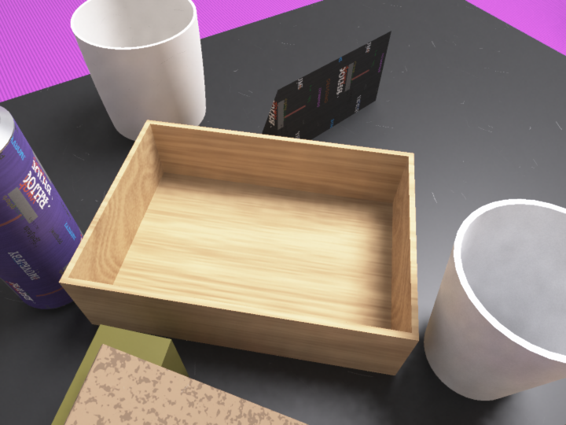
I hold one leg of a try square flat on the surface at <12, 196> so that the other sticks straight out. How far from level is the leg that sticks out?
0°

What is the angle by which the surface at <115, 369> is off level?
33°

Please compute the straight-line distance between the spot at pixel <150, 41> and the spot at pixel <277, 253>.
24.2 centimeters

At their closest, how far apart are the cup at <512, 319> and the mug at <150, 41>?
24.1 centimeters

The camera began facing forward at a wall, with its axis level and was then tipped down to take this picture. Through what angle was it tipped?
52°

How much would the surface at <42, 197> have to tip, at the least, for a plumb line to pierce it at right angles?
90°

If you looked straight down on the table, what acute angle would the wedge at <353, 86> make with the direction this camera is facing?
48°

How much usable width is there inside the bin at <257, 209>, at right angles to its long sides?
13.1 centimeters

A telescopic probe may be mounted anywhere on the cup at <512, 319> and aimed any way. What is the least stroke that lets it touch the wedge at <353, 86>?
16.8 centimeters

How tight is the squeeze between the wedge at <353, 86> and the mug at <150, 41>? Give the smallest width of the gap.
6.1 centimeters

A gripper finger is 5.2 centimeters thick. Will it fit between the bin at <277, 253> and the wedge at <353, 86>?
no

